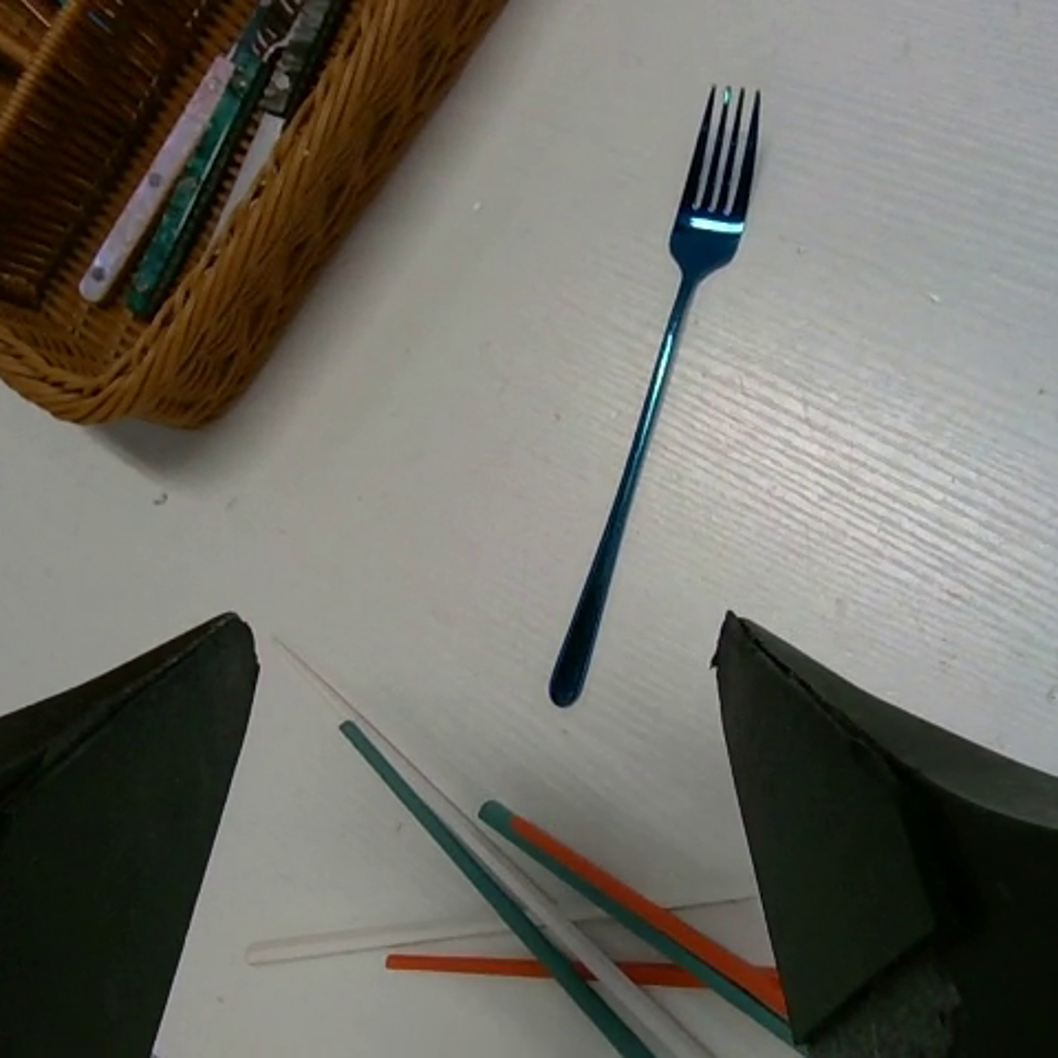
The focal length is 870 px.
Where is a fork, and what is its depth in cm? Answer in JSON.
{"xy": [708, 225], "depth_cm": 29.9}
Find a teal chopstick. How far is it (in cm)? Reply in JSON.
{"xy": [395, 781], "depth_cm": 31.2}
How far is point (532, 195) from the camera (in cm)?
32.3
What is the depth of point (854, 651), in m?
0.272
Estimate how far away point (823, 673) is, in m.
0.116
